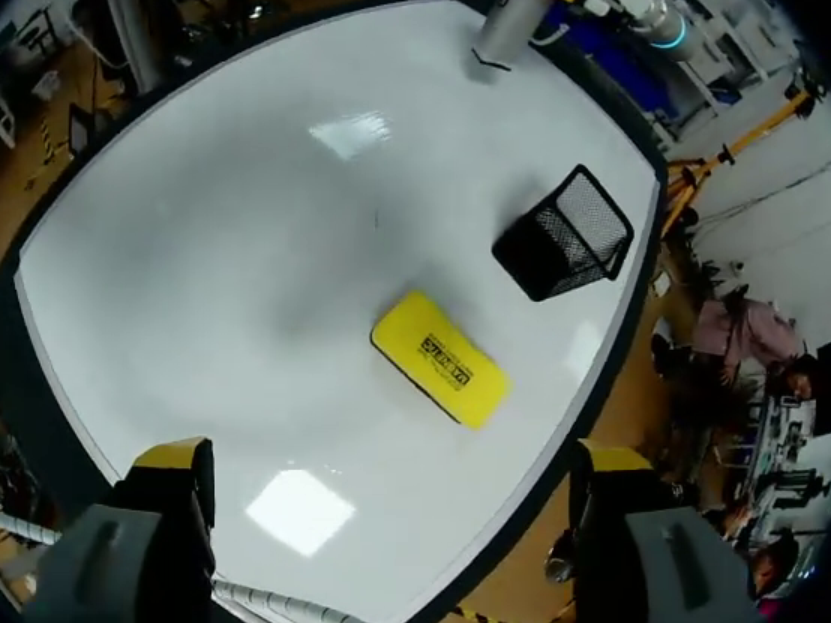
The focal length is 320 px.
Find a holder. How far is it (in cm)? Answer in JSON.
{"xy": [563, 234], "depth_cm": 20.4}
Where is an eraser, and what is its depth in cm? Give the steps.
Location: (440, 361)
Opposite edges: (417, 386), (464, 335)
Apparent size = √((464 − 417)² + (386 − 335)²) = 69 px
Actual size ≈ 5.1 cm
Depth = focal length × actual size ÷ apparent size = 320 × 5.1 ÷ 69 = 23.7 cm
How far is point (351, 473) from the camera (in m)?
0.219
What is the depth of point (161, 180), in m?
0.230
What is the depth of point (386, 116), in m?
0.294
